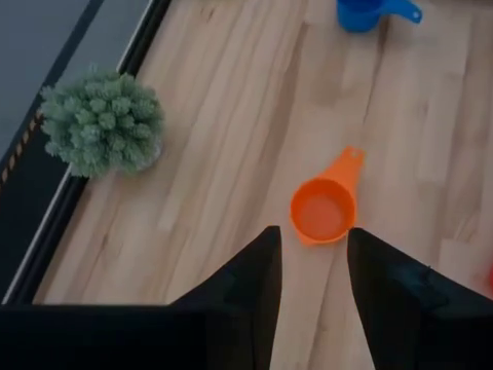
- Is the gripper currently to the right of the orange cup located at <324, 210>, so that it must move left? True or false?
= false
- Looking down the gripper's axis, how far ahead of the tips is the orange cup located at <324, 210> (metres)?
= 0.331
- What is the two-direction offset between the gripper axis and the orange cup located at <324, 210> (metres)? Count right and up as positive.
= 0.035, -0.132
